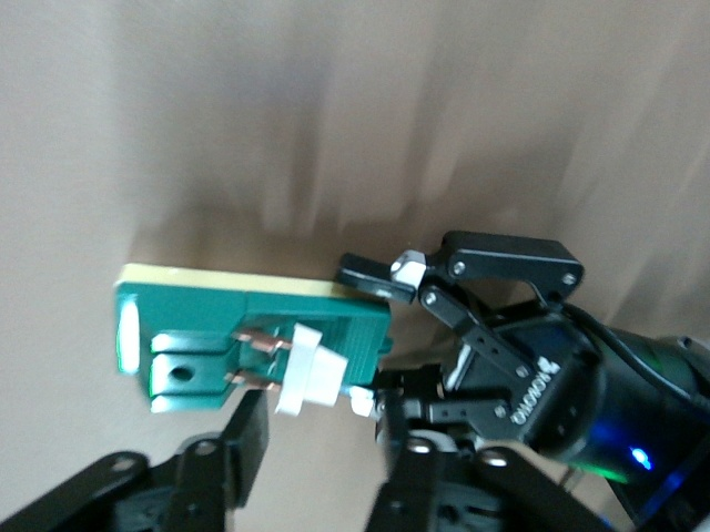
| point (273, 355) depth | 0.190 m |
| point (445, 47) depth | 0.174 m |
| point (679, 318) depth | 0.294 m |
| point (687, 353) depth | 0.205 m |
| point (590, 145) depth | 0.212 m |
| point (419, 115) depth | 0.185 m |
